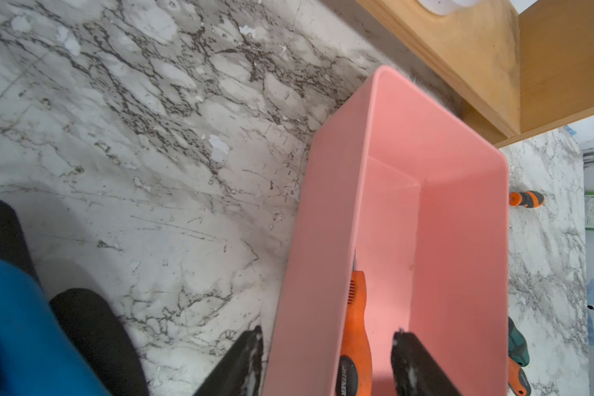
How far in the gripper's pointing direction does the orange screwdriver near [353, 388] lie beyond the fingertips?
The orange screwdriver near [353, 388]: 2.9 centimetres.
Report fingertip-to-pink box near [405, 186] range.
Something like 19.8 centimetres.
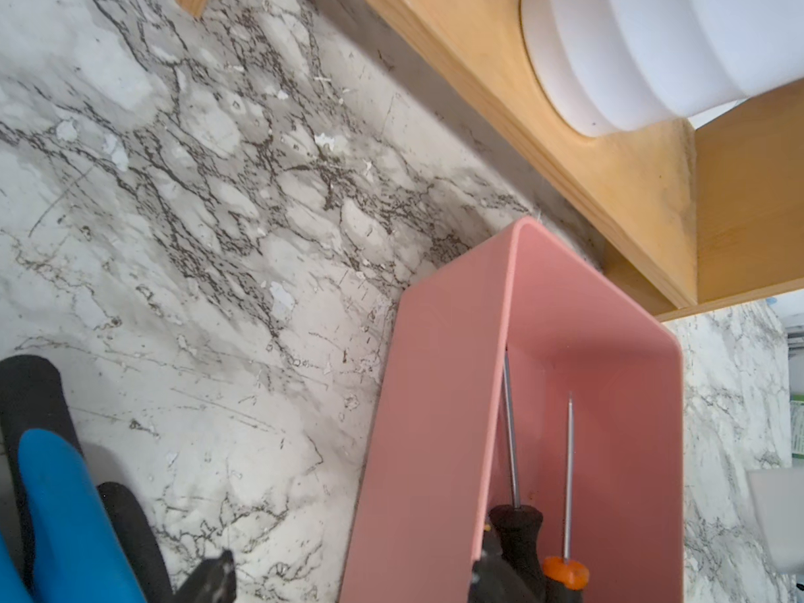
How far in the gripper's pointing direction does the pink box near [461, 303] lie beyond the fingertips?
The pink box: 11.7 centimetres.
